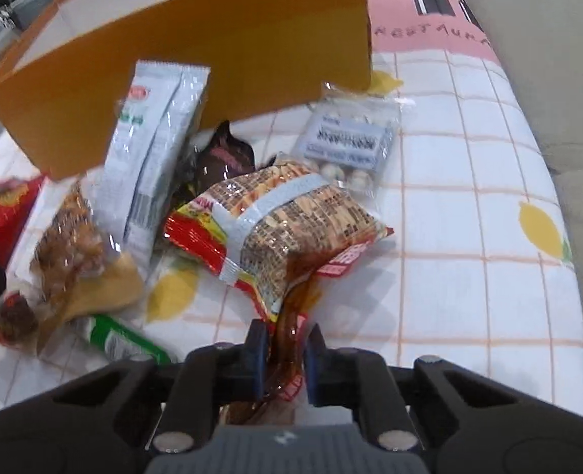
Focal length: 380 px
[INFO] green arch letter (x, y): Can't see any green arch letter.
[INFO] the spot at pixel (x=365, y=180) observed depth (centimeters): 22
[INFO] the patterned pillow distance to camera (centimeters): No patterned pillow in this image.
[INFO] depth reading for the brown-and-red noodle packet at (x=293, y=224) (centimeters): 15
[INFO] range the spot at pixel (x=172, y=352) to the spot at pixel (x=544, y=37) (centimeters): 48
